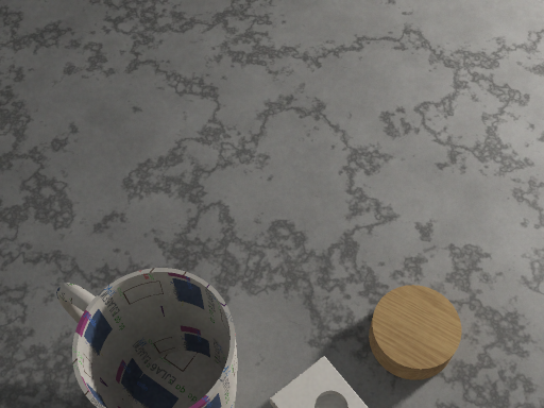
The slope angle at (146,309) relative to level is 86°.
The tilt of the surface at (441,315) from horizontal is 0°.
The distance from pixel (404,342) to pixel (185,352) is 139 mm.
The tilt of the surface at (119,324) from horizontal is 87°.
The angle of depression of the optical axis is 59°.
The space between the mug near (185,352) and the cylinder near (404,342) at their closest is 89 mm.
